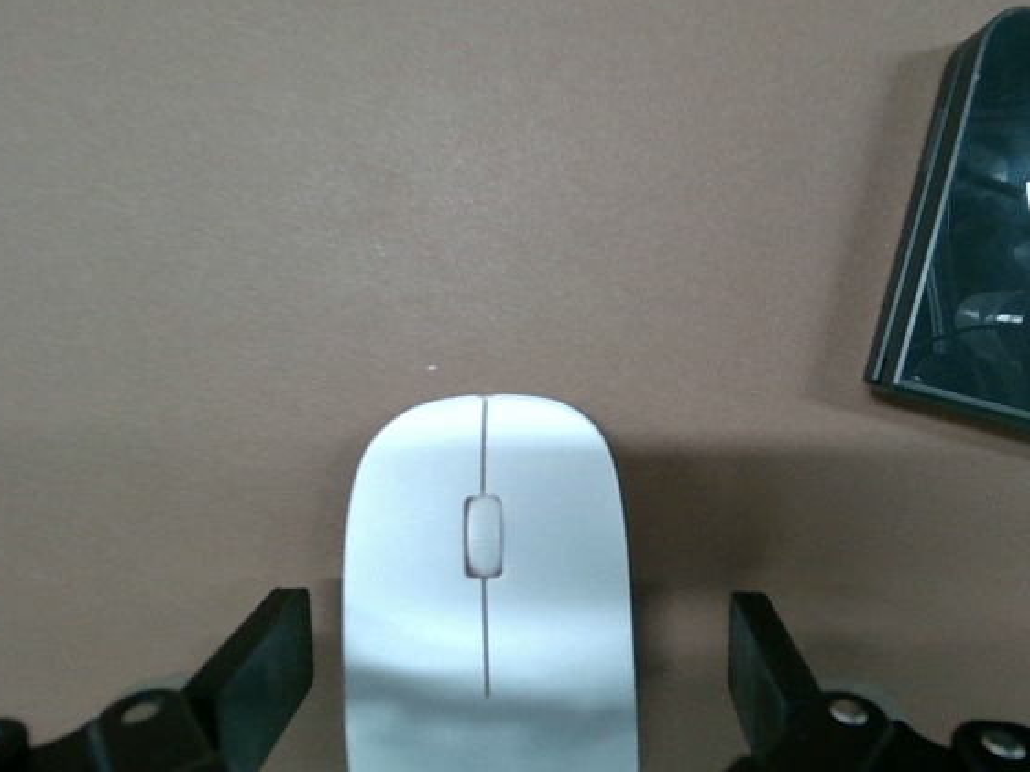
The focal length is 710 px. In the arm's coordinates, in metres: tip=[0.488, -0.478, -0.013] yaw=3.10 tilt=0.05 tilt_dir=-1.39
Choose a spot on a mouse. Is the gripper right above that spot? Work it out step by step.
Mouse: at (490, 609)
Going straight down, the gripper lands at: (521, 608)
Offset right in the picture ≈ -0.003 m
Offset up in the picture ≈ 0.011 m
Picture right, in the arm's axes = (cos(yaw), sin(yaw)) = (cos(3.10), sin(3.10)) = (-0.999, 0.042)
Picture up, in the arm's axes = (-sin(yaw), cos(yaw)) = (-0.042, -0.999)
Move = offset right * picture right + offset up * picture up = -0.003 * (-0.999, 0.042) + 0.011 * (-0.042, -0.999) = (0.003, -0.011) m
New position = tip + move = (0.488, -0.478) + (0.003, -0.011) = (0.491, -0.489) m
Distance to move = sqrt(0.003^2 + (-0.011)^2) = 0.011 m
Lined up (within 0.02 m)? 0.011 < 0.02, so yes
